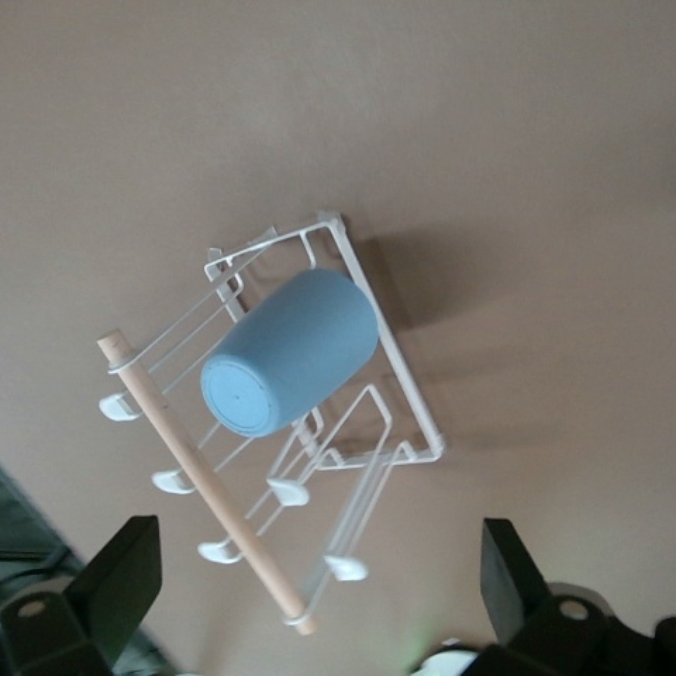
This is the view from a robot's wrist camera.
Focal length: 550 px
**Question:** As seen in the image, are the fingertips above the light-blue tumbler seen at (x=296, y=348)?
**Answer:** No.

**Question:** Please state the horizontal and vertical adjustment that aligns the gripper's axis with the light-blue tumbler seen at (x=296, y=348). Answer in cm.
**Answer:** Aligning the claw with the light-blue tumbler seen at (x=296, y=348) in the end effector's frame takes 2.2 centimetres to the left and 4.8 centimetres up.

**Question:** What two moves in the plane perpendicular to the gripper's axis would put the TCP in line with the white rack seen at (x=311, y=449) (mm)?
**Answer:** The in-plane displacement from the gripper axis to the white rack seen at (x=311, y=449) amounts to 33 millimetres to the left and 75 millimetres down.

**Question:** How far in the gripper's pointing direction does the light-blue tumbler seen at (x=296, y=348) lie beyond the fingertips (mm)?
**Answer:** The light-blue tumbler seen at (x=296, y=348) is 139 millimetres ahead.

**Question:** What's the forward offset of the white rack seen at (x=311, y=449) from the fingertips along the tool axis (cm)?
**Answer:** Something like 37.0 centimetres.

